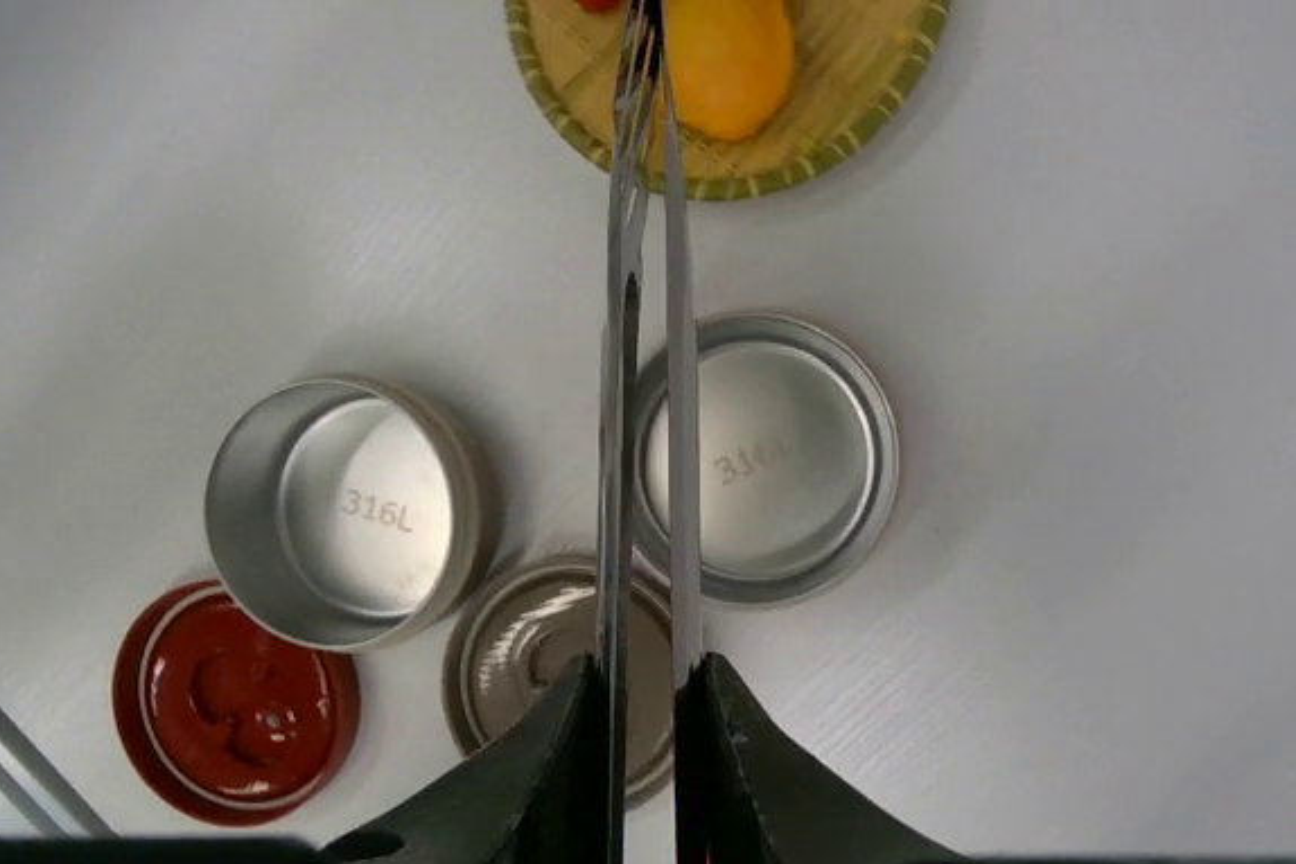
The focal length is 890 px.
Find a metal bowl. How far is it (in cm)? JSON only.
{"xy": [348, 490], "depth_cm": 40.2}
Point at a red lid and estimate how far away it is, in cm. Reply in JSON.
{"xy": [233, 716], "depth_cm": 42.0}
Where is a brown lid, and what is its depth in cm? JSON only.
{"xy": [529, 621], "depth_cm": 39.3}
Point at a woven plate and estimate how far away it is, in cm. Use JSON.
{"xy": [861, 50], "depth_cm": 34.6}
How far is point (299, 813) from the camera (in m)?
0.42
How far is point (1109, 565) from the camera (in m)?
0.36
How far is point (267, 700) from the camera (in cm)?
41.6
